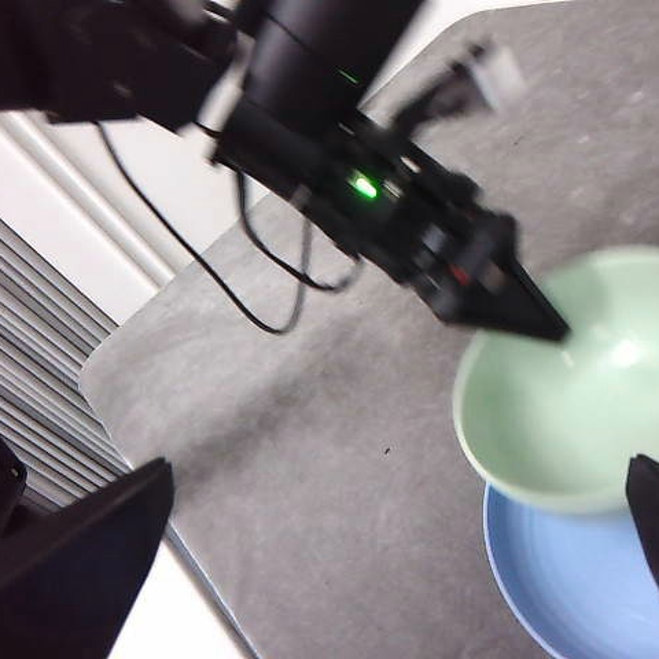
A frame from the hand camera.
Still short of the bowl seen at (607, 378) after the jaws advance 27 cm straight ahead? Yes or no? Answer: No
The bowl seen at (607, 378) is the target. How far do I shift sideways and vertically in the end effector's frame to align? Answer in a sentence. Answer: The in-plane displacement from the gripper axis to the bowl seen at (607, 378) amounts to 10.7 cm to the right and 6.9 cm down.
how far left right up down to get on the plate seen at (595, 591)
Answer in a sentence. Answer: In the plane at right angles to the fingers, the tool must move to align with the plate seen at (595, 591) by 10.1 cm to the right and 17.3 cm down.
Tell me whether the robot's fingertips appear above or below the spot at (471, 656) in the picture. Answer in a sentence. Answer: The robot's fingertips appear above the spot at (471, 656) in the picture.
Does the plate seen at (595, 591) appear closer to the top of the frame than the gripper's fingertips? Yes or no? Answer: No.
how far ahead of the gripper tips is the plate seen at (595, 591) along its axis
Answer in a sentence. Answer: The forward distance from the fingertips along the approach axis to the plate seen at (595, 591) is 14.8 cm.
